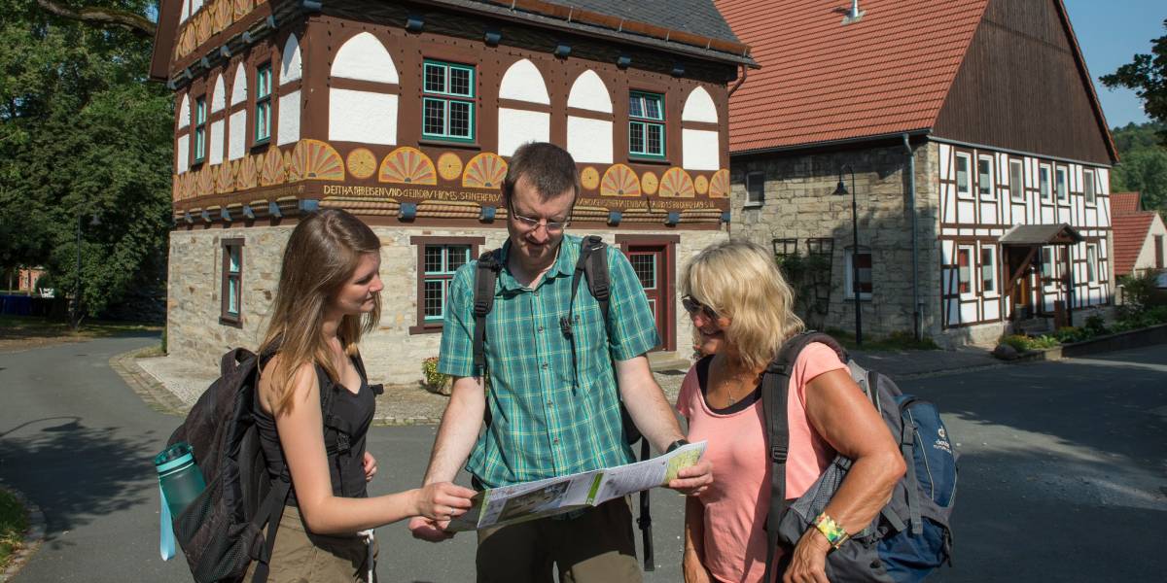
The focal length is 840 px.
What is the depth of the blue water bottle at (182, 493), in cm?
225.8
